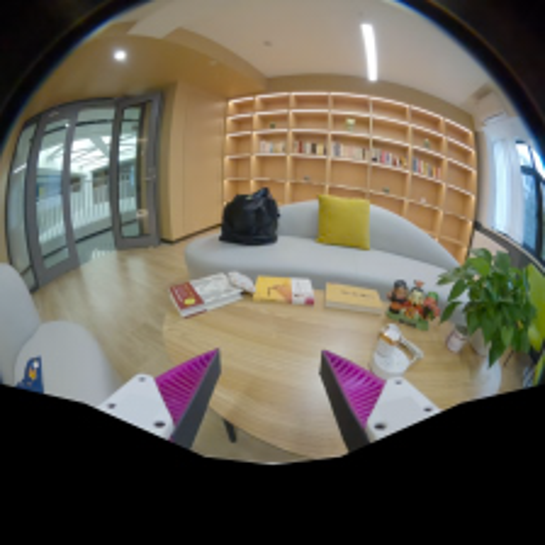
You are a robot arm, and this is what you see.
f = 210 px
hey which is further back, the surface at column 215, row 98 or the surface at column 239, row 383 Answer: surface at column 215, row 98
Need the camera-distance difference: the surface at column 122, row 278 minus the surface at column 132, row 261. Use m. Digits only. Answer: -0.35
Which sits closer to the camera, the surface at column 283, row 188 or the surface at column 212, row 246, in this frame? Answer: surface at column 212, row 246
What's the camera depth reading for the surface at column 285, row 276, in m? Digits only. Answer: 1.11
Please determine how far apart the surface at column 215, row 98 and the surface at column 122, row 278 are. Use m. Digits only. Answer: 2.64
